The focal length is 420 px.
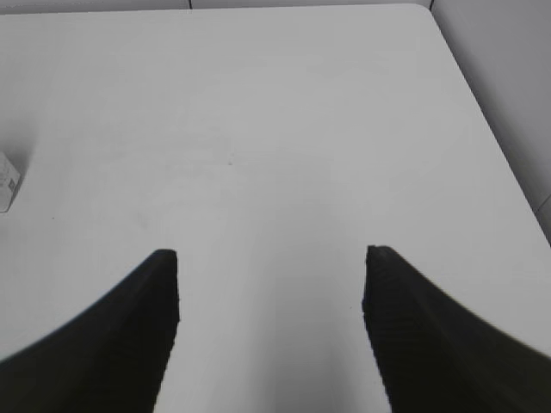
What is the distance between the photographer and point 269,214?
0.448 metres

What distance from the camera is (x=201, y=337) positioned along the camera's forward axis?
372 mm

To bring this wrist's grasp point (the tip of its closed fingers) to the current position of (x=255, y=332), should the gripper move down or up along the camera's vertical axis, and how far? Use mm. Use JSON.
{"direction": "down", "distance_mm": 100}

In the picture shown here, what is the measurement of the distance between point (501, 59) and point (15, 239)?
1.944ft

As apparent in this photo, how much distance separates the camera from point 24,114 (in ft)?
1.728

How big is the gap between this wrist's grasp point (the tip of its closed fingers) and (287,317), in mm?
277

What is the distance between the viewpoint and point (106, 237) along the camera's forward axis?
428 millimetres

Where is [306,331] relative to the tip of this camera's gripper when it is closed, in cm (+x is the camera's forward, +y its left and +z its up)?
(25.6, -2.6, -10.0)

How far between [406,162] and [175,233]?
27.4 cm

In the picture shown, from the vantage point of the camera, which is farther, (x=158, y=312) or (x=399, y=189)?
(x=399, y=189)

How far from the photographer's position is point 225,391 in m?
0.348

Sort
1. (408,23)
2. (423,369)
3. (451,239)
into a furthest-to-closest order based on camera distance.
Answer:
(408,23) > (451,239) > (423,369)

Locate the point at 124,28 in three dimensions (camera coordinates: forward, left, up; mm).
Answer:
(636, 229, 242)

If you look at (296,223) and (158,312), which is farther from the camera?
(296,223)

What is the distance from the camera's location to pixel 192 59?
0.599 meters

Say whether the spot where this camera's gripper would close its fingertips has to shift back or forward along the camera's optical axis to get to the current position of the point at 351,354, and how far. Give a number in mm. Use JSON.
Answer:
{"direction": "forward", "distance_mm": 246}

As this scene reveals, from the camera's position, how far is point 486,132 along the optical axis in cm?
52.5

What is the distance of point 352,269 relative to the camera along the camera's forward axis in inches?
16.24

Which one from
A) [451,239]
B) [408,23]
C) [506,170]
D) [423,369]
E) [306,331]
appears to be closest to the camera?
[423,369]

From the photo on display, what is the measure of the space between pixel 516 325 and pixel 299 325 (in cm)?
19.7

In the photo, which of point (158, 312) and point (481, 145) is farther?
point (481, 145)

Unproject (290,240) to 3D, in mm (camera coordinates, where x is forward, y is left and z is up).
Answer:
(430, -13, -51)

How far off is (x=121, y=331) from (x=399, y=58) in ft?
1.995

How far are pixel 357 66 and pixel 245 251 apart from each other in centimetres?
32.8

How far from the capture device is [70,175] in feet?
1.553

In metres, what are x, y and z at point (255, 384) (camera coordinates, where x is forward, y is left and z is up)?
(0.351, 0.018, -0.160)

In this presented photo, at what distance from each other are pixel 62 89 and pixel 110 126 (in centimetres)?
10.1
